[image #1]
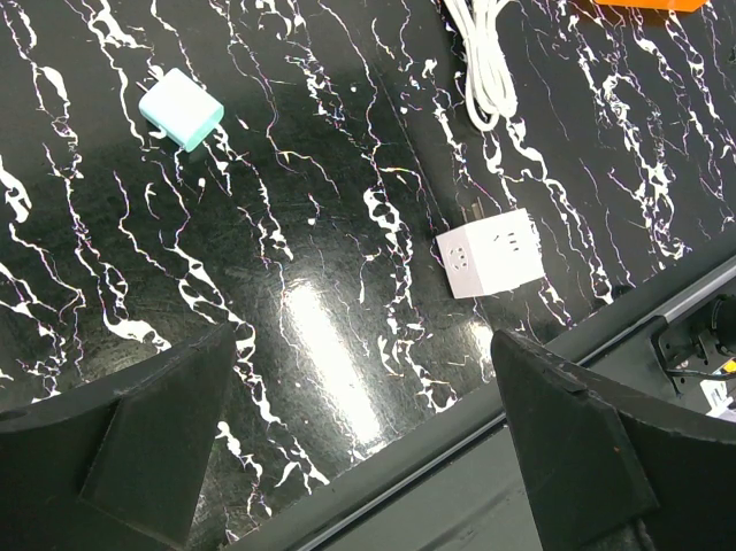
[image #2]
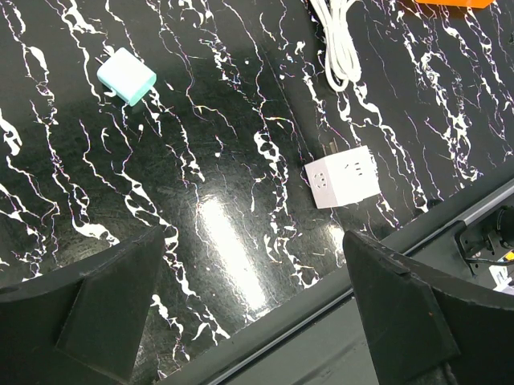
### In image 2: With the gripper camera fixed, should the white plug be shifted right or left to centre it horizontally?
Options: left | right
left

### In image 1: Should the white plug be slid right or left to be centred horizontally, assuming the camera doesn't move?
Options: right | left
left

